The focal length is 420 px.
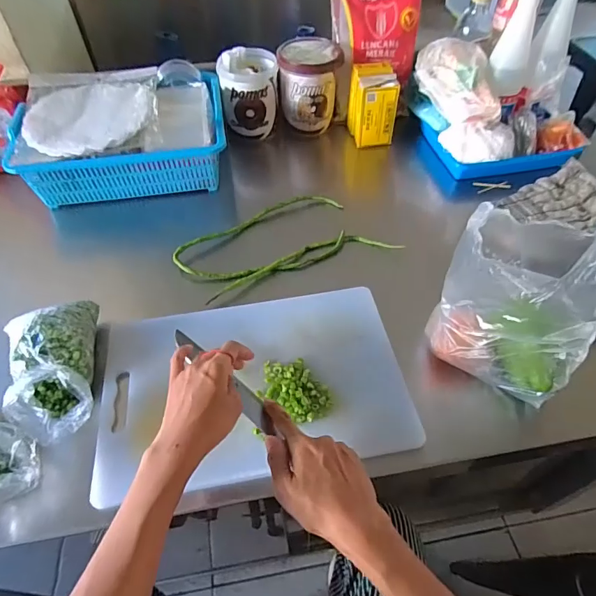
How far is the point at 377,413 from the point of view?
0.470 meters

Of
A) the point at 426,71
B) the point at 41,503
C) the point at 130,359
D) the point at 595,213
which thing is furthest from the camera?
the point at 426,71

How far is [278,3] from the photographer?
130.1 centimetres

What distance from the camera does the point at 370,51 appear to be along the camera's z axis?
836 mm

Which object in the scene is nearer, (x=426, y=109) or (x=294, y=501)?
(x=294, y=501)

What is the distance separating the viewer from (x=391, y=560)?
32.4 centimetres

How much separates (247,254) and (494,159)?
454 millimetres

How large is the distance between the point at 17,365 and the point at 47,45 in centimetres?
77.9

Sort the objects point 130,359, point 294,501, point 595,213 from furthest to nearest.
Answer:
1. point 595,213
2. point 130,359
3. point 294,501

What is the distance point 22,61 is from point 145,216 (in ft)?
1.295

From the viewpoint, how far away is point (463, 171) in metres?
0.749

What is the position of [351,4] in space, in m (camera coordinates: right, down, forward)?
(0.102, -0.561, 0.812)

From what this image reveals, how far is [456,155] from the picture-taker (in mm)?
735

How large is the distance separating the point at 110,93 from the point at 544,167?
2.608ft

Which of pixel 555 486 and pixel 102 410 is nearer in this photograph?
pixel 102 410

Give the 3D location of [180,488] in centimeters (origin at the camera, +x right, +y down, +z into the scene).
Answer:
(-9.5, 15.4, 34.3)

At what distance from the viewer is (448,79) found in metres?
0.736

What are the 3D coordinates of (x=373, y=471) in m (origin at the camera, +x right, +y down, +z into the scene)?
(0.081, 0.186, 0.456)

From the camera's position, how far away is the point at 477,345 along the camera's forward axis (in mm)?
457

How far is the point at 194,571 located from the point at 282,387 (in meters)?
0.879

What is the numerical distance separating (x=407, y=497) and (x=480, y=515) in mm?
177

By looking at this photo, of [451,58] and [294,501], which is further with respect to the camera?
[451,58]

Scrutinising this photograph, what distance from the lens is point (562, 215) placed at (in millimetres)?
667
